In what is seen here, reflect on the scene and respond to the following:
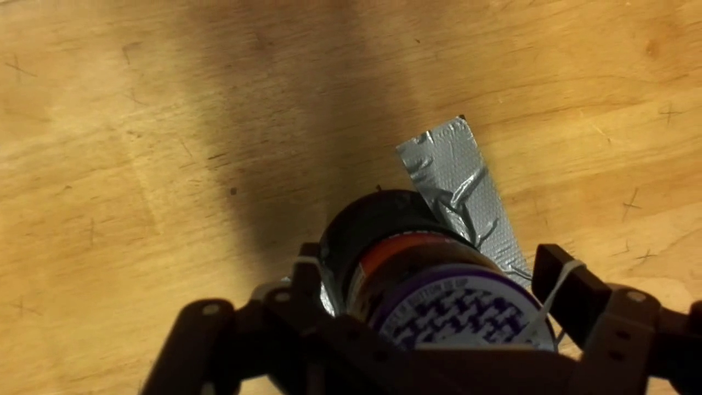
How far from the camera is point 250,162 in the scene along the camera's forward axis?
0.823 feet

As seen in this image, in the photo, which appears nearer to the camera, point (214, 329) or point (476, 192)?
point (214, 329)

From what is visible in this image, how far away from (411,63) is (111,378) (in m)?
0.28

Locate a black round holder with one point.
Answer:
(378, 217)

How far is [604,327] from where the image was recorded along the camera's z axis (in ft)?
0.31

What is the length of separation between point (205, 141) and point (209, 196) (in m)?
0.03

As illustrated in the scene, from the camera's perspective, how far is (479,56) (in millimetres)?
250

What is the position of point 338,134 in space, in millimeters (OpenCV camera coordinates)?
(-8, -41, 252)

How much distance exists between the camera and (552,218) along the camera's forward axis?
0.27 m

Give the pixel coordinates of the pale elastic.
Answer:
(559, 283)

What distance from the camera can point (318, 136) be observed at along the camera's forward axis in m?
0.25

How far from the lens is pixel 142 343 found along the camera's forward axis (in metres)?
0.26

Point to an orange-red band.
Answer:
(408, 247)

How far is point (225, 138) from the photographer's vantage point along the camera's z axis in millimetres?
248

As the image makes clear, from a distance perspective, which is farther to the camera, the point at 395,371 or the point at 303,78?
the point at 303,78

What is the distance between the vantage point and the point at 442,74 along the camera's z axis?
0.25 m

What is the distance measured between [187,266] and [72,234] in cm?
7.2

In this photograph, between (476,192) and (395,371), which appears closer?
(395,371)

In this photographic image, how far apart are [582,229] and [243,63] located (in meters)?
0.24

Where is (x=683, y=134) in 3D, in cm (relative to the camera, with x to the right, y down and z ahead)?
(21.9, -4.3, 26.6)
